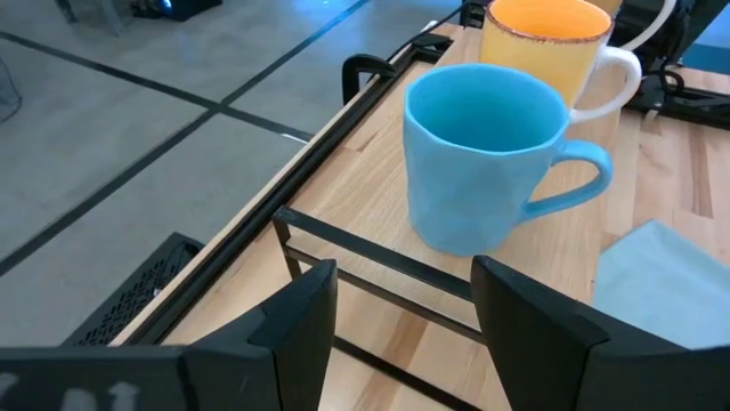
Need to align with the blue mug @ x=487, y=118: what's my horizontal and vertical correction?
Right 6.5 cm, then up 3.0 cm
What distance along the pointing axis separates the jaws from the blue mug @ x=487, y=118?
14.4 cm
